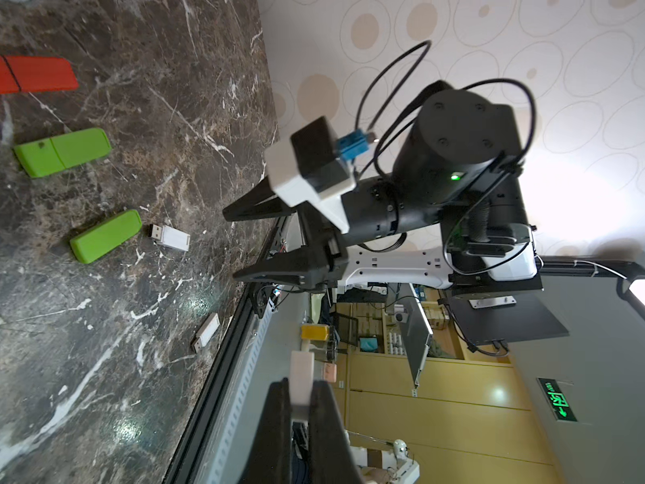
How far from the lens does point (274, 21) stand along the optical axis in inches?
22.83

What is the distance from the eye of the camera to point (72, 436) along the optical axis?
0.559 ft

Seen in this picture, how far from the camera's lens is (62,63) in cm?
15.7

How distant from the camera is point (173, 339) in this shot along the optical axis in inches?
10.76

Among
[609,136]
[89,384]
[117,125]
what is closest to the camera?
[89,384]

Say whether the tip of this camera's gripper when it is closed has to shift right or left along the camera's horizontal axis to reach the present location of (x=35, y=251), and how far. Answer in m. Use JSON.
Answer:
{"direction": "left", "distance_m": 0.166}

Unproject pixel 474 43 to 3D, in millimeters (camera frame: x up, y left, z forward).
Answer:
(379, -306, 584)

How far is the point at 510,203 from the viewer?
26.1 cm

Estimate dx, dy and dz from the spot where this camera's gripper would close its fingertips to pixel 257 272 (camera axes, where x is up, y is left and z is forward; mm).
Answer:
(25, 50, 142)

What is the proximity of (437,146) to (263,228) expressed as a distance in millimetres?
409

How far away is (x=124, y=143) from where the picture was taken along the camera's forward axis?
0.213 m

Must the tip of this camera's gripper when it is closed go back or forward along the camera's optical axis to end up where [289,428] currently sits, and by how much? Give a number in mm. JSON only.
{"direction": "back", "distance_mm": 20}

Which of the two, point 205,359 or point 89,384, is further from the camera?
point 205,359

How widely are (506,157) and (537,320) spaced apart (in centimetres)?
81.4

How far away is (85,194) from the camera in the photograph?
18.0cm

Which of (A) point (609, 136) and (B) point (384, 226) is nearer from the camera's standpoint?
(B) point (384, 226)

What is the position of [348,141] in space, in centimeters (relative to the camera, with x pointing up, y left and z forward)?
(5.6, -1.5, 16.3)

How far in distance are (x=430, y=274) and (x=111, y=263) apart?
450mm

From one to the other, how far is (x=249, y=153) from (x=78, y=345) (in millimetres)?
366

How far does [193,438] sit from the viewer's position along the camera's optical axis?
305 mm

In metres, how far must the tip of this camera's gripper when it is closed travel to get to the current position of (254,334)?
0.412

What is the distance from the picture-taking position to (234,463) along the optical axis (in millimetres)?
406

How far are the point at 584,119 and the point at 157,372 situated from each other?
907 millimetres

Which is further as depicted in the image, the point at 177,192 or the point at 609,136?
the point at 609,136

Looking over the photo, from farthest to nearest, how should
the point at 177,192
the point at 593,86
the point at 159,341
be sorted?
the point at 593,86 > the point at 177,192 > the point at 159,341

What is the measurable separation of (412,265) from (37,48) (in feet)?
1.624

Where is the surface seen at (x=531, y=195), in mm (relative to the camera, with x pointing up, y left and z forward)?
(112, -537, 757)
